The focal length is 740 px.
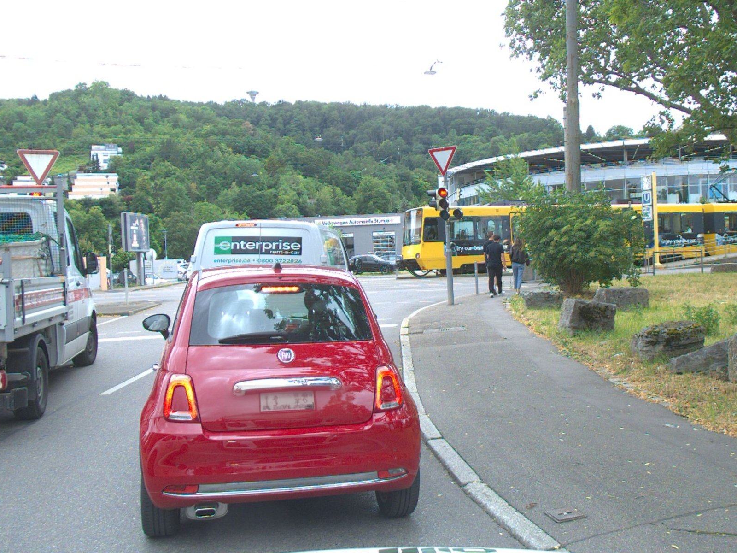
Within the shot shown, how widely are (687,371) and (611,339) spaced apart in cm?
223

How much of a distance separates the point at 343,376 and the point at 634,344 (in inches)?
264

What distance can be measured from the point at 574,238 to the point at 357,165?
66.8ft

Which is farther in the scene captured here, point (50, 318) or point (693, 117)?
point (693, 117)

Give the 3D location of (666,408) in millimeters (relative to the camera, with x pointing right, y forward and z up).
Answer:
(2784, 6842, -1173)

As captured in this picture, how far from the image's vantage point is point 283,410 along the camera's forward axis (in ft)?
13.2

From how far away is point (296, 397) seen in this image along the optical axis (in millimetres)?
4103

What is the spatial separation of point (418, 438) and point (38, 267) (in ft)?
18.2

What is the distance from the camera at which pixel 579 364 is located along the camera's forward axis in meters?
9.20

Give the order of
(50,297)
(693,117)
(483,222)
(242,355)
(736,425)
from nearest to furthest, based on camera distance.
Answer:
(242,355)
(736,425)
(50,297)
(693,117)
(483,222)

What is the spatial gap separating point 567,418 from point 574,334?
4.67 meters

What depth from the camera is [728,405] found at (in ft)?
21.2

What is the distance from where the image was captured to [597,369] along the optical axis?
8.92m

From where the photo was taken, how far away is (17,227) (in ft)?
28.8

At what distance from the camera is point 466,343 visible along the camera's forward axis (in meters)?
11.6

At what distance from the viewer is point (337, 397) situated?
4.16m

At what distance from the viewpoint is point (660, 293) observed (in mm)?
18323

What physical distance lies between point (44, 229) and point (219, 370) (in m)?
5.82

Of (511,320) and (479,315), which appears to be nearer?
(511,320)

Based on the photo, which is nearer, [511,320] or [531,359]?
[531,359]

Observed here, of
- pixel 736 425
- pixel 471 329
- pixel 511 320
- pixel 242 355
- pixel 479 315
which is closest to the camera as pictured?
pixel 242 355

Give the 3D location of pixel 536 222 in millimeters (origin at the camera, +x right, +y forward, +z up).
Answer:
(4189, 18323, 1267)

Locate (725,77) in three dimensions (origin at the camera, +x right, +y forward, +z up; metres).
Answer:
(2.94, 6.00, 1.56)
